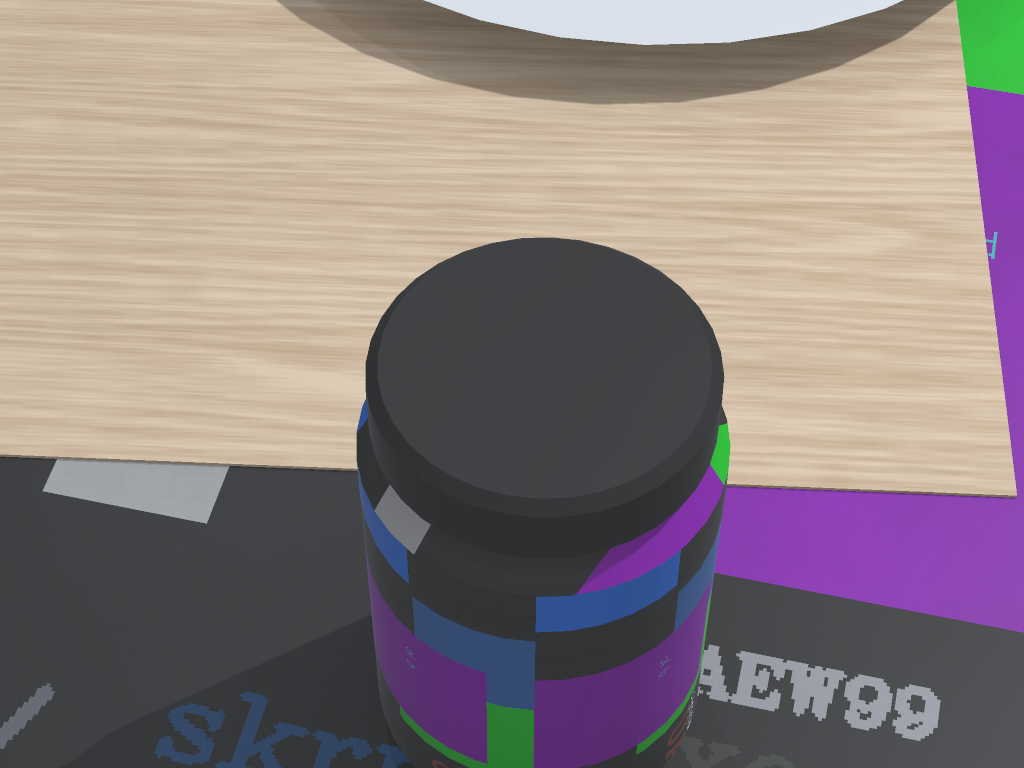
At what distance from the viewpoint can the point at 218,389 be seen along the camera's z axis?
1.478 ft

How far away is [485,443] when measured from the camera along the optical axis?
31.7 cm

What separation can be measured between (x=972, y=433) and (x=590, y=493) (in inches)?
6.22

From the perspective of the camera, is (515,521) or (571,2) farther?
(571,2)

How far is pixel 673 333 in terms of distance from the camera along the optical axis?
33.0 centimetres

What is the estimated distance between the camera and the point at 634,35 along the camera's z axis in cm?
49.8

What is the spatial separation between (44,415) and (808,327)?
0.548ft

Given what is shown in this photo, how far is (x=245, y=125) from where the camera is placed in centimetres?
50.1

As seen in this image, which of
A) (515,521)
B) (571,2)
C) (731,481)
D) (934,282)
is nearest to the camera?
(515,521)

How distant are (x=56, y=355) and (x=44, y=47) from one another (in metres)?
0.100

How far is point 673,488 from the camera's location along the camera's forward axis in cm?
31.8

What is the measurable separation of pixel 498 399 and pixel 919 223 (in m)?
0.190

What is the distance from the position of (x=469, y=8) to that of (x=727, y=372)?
0.117 m

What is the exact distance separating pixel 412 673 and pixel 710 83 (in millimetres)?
205

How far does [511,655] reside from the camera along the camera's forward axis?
1.108ft

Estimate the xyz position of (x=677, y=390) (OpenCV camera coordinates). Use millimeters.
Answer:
(26, 1, 323)

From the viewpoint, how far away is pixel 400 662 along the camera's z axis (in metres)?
0.362

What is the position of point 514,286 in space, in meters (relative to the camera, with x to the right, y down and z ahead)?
(0.000, -0.016, 0.336)

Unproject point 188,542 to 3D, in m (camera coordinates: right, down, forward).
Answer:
(-0.066, 0.032, 0.427)

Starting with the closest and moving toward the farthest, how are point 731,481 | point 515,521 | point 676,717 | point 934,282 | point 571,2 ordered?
1. point 515,521
2. point 676,717
3. point 731,481
4. point 934,282
5. point 571,2

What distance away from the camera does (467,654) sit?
1.120 ft

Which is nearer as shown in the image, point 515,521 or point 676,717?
point 515,521
